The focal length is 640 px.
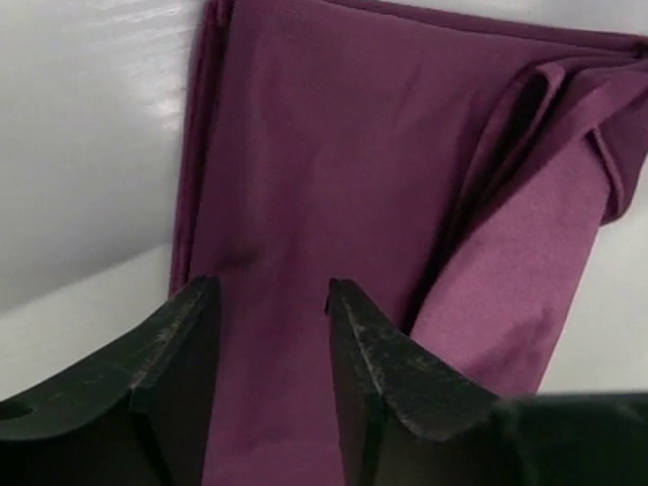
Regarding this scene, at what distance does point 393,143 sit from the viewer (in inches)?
7.17

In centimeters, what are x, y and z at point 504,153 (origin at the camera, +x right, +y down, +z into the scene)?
(5.7, -2.9, 20.3)

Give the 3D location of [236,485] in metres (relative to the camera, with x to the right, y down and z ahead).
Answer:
(-0.029, 0.079, 0.209)

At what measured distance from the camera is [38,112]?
0.132 metres

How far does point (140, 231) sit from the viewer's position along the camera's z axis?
6.18 inches

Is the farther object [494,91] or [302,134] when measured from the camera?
[494,91]

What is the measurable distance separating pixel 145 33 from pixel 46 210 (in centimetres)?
4.6

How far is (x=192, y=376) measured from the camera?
13.4 cm

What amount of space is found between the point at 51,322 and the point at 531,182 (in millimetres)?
149

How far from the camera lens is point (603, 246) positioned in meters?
0.273

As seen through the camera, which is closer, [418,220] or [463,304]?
[418,220]

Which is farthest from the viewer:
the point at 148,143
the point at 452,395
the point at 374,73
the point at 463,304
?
the point at 463,304

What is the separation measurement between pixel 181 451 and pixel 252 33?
0.303 ft

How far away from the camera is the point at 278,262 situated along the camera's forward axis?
0.179m

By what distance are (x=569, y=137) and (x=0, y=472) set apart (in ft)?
0.608

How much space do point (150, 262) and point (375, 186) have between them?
0.222 ft

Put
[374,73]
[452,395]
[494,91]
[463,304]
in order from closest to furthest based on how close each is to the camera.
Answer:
[452,395]
[374,73]
[494,91]
[463,304]

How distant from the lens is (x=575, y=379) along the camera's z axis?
31.1 cm

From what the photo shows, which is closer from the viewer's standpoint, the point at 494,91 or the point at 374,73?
the point at 374,73

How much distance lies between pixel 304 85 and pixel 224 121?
2.3cm

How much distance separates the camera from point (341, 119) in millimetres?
170

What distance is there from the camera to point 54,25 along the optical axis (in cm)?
12.7

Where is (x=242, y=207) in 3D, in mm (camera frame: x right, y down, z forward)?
(-21, -9, 164)
